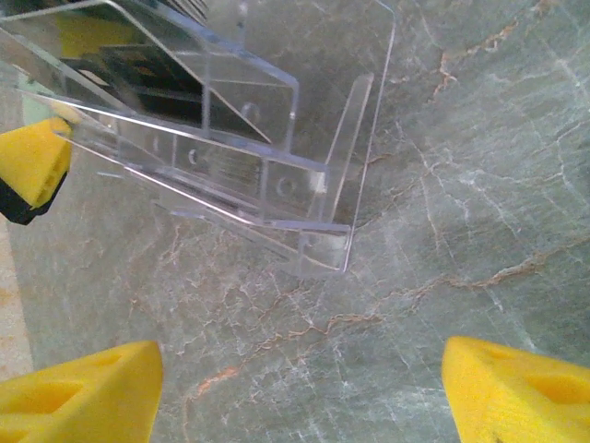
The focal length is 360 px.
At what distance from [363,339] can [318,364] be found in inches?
1.24

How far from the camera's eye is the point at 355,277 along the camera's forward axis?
5.92 inches

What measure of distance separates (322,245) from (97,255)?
27.4 centimetres

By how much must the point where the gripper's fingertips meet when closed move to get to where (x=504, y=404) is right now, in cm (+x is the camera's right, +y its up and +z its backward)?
(3.8, 0.1, 2.7)

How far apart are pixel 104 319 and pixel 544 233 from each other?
14.53 inches

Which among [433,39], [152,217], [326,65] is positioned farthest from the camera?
[152,217]

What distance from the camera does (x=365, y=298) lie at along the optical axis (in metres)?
0.148

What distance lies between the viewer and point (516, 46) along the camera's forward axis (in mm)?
104

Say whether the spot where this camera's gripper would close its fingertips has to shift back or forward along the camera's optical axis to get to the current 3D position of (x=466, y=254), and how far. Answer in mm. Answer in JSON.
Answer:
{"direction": "forward", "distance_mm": 27}

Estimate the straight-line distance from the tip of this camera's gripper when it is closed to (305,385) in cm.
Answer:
9.6

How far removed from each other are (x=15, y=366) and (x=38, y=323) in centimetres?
13.6

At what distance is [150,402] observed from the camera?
0.289 feet

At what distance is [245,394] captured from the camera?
0.210 meters

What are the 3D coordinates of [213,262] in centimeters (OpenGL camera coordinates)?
(-5.1, -2.6, -21.7)

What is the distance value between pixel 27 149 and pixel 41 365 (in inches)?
18.20

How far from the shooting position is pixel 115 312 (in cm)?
32.8

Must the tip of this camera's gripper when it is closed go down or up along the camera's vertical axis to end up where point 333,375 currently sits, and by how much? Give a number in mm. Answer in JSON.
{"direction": "down", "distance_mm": 36}

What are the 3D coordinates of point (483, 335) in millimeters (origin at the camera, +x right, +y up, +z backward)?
(62, -39, -119)

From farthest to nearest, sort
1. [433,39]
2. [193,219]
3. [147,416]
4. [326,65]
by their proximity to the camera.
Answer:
[193,219] > [326,65] > [433,39] > [147,416]

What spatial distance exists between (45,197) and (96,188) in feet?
0.237

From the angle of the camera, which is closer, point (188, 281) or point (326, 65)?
point (326, 65)

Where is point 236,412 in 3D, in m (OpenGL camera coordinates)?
(-0.038, -0.118, -0.219)

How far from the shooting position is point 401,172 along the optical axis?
0.132 m

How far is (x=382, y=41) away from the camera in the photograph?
0.430 ft

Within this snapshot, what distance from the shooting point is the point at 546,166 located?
102 mm

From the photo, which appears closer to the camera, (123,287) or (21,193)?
(21,193)

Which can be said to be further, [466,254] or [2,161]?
[2,161]
